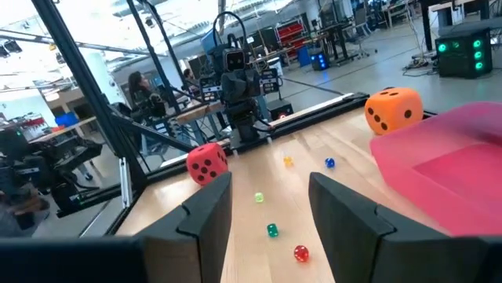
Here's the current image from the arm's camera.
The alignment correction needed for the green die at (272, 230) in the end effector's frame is 2.3cm right and 20.0cm down.
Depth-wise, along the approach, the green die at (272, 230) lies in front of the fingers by 20.9cm.
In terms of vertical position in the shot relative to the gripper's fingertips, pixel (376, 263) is further down.
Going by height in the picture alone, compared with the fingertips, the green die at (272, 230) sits lower.
